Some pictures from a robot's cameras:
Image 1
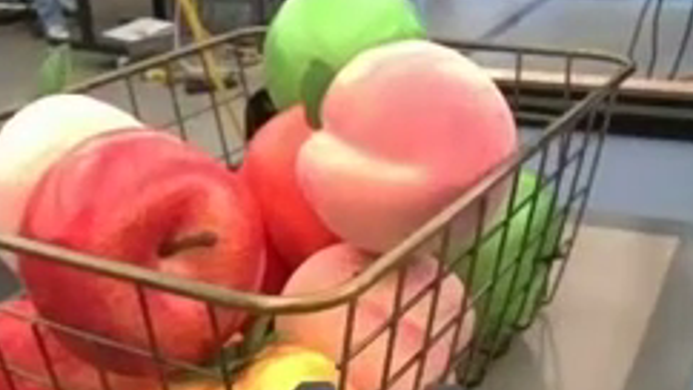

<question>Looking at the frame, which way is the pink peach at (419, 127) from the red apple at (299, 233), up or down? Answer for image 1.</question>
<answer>Up.</answer>
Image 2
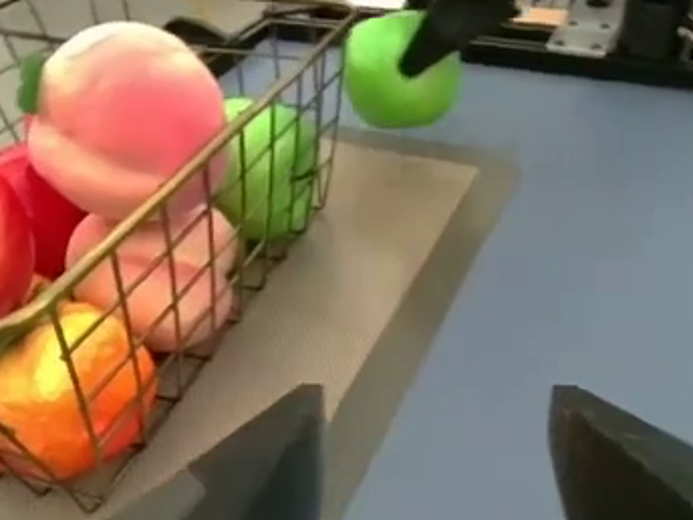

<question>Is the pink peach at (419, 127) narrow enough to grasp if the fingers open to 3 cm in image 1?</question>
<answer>Nope.</answer>
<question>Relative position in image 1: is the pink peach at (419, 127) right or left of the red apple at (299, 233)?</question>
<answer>Right.</answer>
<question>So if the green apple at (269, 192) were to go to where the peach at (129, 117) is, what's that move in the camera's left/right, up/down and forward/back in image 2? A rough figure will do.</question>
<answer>3 cm left, 1 cm up, 12 cm back.</answer>
